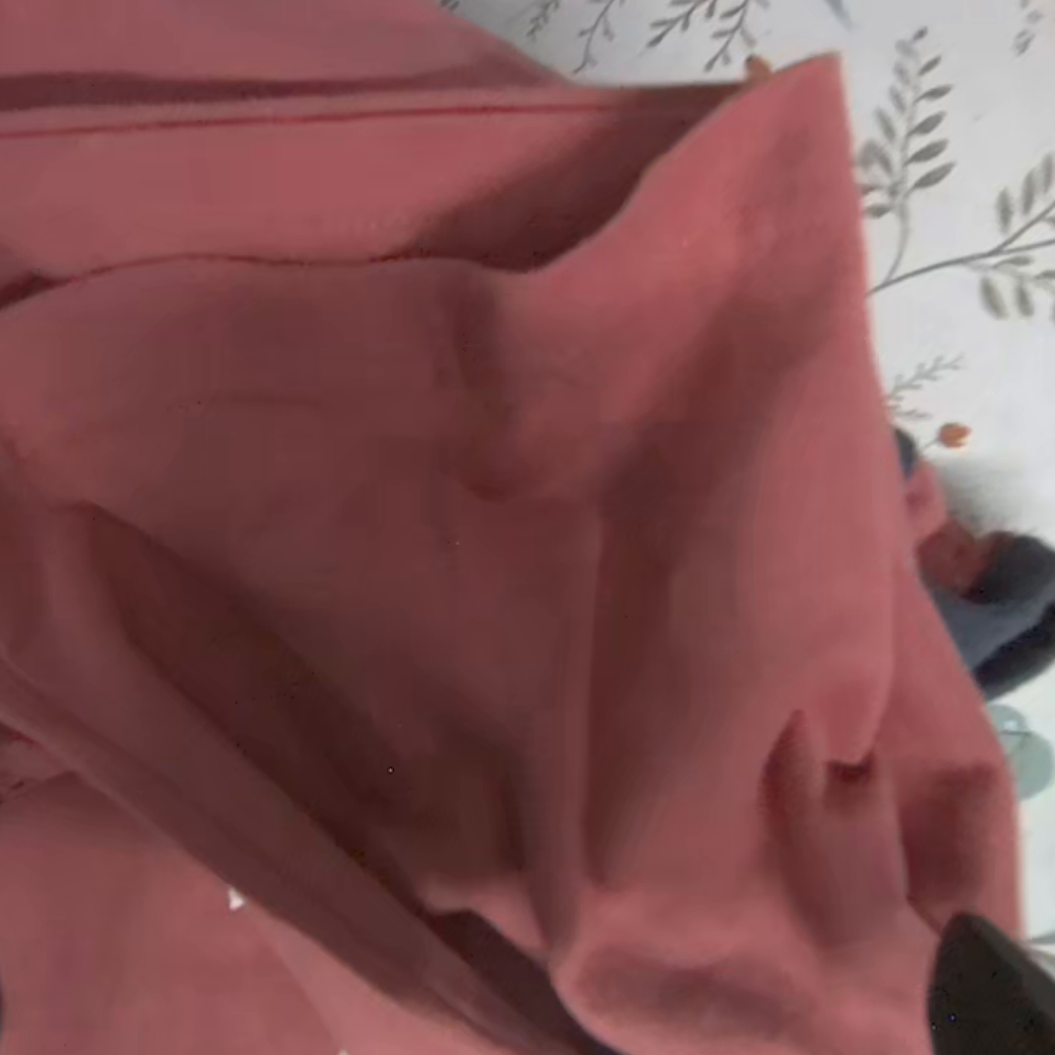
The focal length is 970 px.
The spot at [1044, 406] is 0.00 m above the bed.
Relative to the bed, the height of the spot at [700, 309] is 0.07 m.
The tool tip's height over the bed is 0.11 m.
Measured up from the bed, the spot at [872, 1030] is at 0.06 m.
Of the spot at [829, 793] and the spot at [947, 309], the spot at [947, 309] is lower.
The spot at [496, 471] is 0.05 m above the bed.
